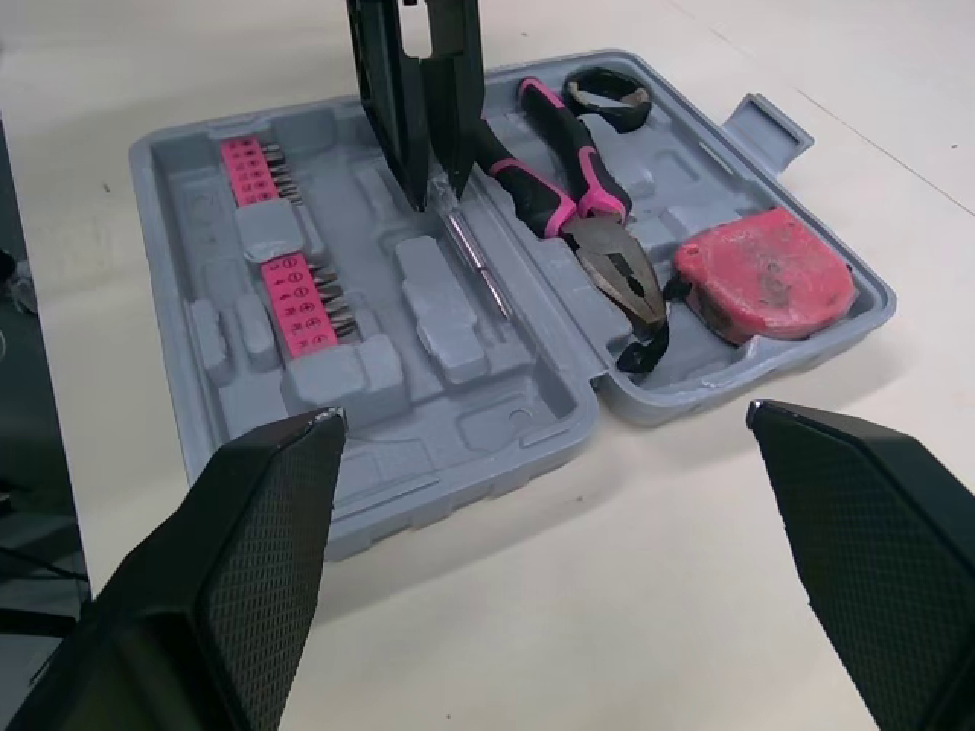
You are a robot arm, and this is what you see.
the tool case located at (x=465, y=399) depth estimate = 8in.
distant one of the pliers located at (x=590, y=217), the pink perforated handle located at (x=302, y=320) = The pliers.
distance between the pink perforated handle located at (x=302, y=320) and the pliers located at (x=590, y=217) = 5in.
